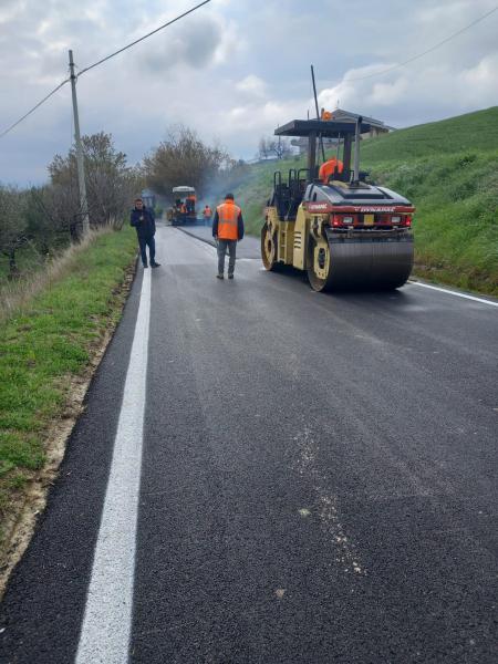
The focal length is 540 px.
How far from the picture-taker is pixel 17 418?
376 cm

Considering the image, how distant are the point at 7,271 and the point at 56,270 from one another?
8.88 meters

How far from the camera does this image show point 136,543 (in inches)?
102

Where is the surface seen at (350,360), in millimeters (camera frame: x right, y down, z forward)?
(1011, 282, 5371)

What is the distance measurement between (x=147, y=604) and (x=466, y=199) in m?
14.2

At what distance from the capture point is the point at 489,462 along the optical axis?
10.8 feet

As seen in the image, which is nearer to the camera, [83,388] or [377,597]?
[377,597]

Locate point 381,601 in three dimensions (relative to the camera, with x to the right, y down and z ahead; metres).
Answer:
(0.54, 1.10, 2.19)

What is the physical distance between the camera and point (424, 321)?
698 cm

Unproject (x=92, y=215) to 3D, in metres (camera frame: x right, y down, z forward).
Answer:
(-7.57, -5.64, 26.02)

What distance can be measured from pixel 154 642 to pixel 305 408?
234 cm

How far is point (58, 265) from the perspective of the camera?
43.5 feet

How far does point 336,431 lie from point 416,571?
4.68ft

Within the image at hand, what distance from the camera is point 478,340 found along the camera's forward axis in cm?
602

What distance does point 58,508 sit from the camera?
2.88 metres

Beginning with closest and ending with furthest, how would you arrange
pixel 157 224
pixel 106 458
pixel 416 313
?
pixel 106 458 → pixel 416 313 → pixel 157 224

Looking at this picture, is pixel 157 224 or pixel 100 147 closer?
pixel 100 147

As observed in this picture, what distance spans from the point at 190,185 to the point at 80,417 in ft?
197

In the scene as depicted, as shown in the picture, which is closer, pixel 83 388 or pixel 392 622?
pixel 392 622

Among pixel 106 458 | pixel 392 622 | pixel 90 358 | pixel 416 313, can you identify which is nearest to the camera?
pixel 392 622

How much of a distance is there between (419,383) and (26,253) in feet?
70.7

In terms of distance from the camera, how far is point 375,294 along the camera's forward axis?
9000 mm

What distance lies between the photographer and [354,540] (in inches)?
101
